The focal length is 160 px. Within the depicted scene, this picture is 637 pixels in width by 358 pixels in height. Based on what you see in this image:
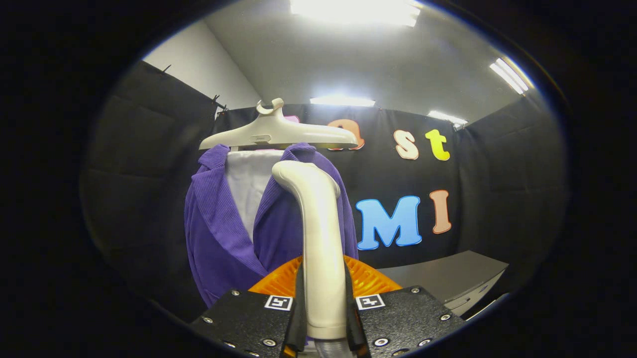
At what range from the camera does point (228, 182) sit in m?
0.283

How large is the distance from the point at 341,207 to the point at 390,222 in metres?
0.625

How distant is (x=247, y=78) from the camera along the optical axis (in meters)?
1.826

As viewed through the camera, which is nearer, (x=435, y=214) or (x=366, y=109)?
(x=435, y=214)

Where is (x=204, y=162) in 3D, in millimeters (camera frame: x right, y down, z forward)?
(-235, -51, 259)

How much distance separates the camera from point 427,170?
0.863 m

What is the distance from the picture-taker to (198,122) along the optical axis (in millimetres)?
803

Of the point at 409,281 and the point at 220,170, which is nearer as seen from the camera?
the point at 220,170

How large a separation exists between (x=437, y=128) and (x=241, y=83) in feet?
8.219

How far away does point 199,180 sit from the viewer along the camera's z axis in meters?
0.230

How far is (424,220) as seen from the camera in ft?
2.579

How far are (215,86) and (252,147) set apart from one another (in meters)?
1.763

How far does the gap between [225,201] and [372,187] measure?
0.729 metres

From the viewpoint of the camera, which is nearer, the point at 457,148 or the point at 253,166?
the point at 253,166

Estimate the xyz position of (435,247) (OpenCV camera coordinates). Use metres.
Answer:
(0.673, 0.428, 0.740)

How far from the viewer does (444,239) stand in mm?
748

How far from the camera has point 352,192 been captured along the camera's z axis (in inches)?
32.74

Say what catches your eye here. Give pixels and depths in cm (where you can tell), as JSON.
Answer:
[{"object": "cream hanger", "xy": [278, 133]}, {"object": "steamer handle", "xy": [318, 238]}, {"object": "grey cabinet", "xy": [448, 278]}, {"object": "purple corduroy jacket", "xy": [219, 233], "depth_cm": 22.3}]
